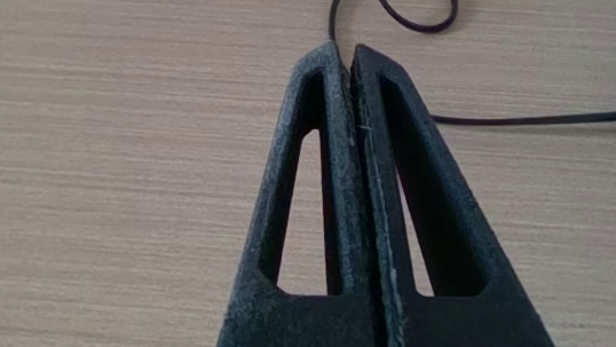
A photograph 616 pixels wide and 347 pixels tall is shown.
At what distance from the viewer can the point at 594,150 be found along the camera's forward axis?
360 mm

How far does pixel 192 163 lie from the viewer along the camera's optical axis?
13.41 inches

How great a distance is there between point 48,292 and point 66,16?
0.551 ft

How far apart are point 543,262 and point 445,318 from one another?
0.259 m

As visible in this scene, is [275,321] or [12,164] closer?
[275,321]

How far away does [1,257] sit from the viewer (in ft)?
1.004

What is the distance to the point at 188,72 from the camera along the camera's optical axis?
1.230 ft

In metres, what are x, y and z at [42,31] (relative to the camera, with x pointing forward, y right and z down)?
(0.388, -0.143, -0.077)

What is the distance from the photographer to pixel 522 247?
32.6cm

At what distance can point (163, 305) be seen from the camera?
0.297m

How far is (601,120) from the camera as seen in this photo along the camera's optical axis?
1.205 ft

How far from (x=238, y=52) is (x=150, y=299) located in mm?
144

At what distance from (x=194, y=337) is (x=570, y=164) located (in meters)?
0.191

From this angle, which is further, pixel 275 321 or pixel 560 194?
pixel 560 194

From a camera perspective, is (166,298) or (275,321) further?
(166,298)

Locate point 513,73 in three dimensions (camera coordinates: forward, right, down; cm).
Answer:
(38.7, 10.7, -5.3)

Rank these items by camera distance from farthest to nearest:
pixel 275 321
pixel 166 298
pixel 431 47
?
1. pixel 431 47
2. pixel 166 298
3. pixel 275 321

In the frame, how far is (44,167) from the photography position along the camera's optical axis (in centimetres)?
33.5

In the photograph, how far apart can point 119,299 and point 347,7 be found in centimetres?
20.5

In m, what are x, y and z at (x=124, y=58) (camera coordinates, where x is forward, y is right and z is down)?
(0.378, -0.096, -0.060)

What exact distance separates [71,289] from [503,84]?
0.756 feet

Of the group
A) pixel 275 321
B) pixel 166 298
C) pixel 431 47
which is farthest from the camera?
pixel 431 47

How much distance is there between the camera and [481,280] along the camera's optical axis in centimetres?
8.4
